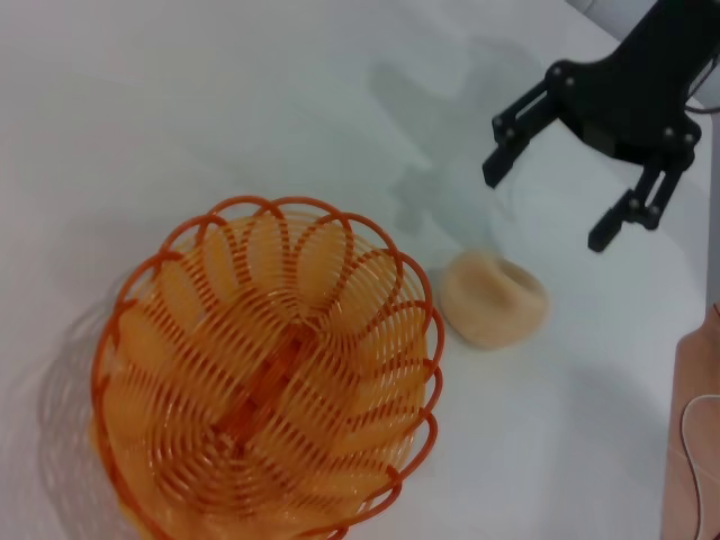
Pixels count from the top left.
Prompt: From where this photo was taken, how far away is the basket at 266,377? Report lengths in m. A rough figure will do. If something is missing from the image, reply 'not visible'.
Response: 0.30 meters.

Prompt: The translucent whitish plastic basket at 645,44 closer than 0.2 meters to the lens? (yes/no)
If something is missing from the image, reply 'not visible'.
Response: not visible

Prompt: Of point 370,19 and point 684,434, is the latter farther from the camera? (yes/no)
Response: Yes.

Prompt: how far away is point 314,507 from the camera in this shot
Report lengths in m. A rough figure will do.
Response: 0.28 meters.

